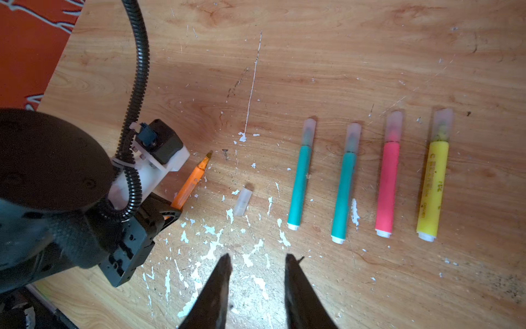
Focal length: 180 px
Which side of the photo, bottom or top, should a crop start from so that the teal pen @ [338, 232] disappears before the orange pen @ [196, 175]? bottom
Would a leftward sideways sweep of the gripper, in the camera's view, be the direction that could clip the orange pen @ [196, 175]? yes
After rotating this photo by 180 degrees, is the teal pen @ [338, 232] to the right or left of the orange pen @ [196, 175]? left
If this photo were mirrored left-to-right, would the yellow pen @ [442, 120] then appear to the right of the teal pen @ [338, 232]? no
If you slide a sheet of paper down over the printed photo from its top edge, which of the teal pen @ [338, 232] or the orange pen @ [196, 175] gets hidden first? the orange pen
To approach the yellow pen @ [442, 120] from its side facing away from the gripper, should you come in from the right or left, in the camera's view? right
